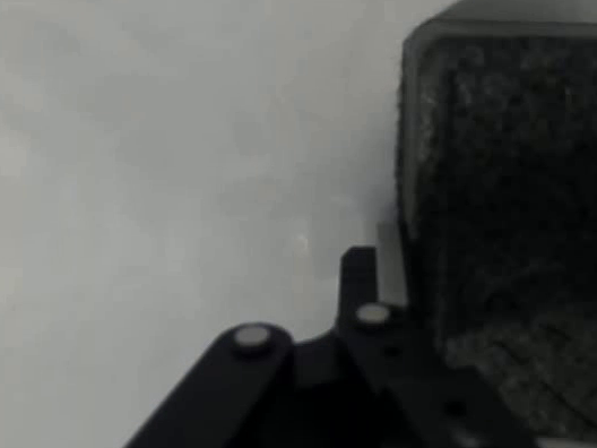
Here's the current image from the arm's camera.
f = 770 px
Pixel column 441, row 68 appears at a camera distance of 130 mm.
Pixel column 61, row 162 lies at roughly 145 mm from the camera.
For pixel column 50, row 11 versus pixel column 43, row 433, closer to the camera is pixel column 50, row 11.
